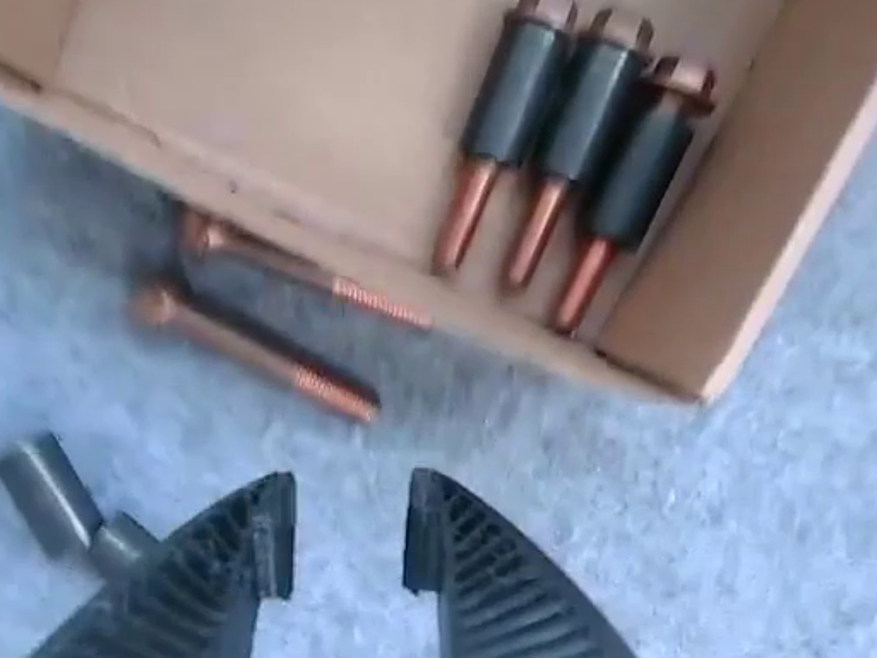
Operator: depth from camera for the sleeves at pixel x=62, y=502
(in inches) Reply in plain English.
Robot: From the viewpoint of this photo, the sleeves at pixel x=62, y=502 is 8.8 inches away.
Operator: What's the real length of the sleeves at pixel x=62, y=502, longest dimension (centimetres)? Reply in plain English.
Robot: Based on the photo, the length of the sleeves at pixel x=62, y=502 is estimated at 3.7 centimetres.
